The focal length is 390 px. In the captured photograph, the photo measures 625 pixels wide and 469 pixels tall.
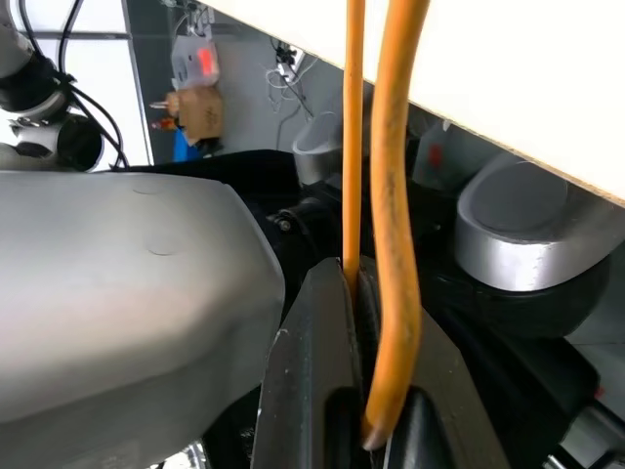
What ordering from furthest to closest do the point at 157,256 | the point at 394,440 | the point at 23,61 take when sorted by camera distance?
the point at 23,61, the point at 157,256, the point at 394,440

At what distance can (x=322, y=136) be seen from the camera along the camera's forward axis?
422 mm

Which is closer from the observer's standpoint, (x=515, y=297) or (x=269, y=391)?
(x=269, y=391)

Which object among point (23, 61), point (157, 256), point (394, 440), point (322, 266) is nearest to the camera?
point (394, 440)

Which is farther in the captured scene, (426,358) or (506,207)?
(506,207)

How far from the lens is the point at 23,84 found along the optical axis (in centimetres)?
35.1

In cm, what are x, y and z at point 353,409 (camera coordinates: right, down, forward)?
(0.7, 2.7, 5.9)

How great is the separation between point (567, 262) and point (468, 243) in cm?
5.6

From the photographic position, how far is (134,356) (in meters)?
0.183

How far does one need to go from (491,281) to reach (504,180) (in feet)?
0.221

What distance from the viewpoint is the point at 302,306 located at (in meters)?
0.073

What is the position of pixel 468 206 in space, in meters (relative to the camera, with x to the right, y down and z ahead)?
(0.106, -0.018, 0.256)

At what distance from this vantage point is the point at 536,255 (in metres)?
0.223

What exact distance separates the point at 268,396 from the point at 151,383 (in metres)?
0.151

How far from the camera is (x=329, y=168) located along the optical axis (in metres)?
0.413

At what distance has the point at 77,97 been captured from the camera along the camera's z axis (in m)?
0.395

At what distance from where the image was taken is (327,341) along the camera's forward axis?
6.4 cm

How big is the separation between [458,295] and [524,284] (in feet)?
0.159

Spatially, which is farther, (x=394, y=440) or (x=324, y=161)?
(x=324, y=161)

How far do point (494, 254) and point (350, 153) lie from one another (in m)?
0.193

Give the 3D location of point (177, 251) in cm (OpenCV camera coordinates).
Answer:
(-7.7, 1.0, 22.4)

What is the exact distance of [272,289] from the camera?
232 millimetres

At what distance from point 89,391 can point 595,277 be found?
0.943 ft
